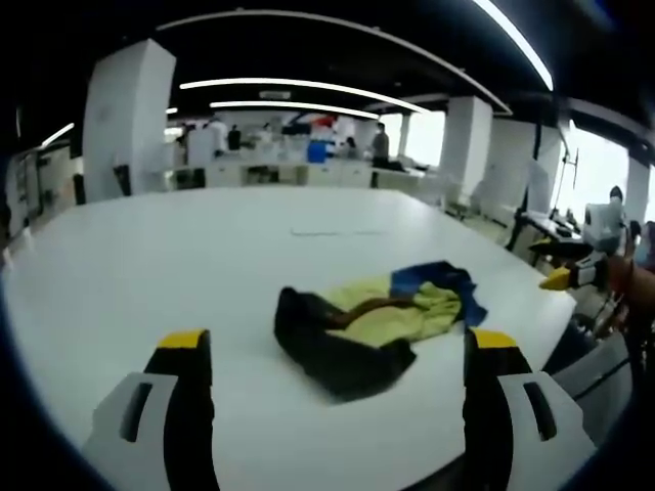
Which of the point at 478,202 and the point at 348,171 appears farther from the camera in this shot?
the point at 478,202

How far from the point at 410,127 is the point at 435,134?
1.065 metres

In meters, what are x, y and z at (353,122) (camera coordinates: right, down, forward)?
(0.559, -3.584, 5.895)

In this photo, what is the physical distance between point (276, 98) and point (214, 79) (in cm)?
225.1

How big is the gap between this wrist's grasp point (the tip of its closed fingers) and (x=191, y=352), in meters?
0.081

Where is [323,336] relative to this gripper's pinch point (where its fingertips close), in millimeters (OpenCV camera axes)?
(-11, 68, 126)

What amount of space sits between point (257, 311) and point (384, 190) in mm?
1149

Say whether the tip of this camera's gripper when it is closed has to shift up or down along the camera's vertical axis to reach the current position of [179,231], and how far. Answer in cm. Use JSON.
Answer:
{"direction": "up", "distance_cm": 7.6}

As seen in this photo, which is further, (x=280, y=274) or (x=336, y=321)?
(x=280, y=274)

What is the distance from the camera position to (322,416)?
6.82 inches

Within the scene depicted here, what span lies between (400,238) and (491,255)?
0.340 m

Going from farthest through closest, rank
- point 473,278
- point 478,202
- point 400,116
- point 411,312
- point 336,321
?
1. point 400,116
2. point 478,202
3. point 473,278
4. point 411,312
5. point 336,321

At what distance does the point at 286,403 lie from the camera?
183mm

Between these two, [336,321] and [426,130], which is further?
[426,130]

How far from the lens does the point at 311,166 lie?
237.2 centimetres

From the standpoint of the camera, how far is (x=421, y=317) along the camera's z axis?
0.313m

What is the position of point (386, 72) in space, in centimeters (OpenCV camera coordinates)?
(106.3, -349.8, 342.7)

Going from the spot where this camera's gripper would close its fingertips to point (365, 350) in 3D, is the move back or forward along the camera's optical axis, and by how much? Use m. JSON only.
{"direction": "forward", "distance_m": 0.109}

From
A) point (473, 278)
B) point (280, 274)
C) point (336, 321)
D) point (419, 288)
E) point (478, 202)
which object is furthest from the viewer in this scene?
point (478, 202)

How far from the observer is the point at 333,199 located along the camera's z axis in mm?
959

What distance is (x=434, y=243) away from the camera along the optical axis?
24.57 inches

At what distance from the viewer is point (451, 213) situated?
3.376 meters

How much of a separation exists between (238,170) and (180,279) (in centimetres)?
213.8

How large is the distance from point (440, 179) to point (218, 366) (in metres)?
2.895

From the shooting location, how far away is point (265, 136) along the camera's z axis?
5385mm

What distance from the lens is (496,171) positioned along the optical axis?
12.349 ft

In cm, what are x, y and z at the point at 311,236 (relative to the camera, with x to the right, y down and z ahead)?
(-6.3, -1.0, 57.9)
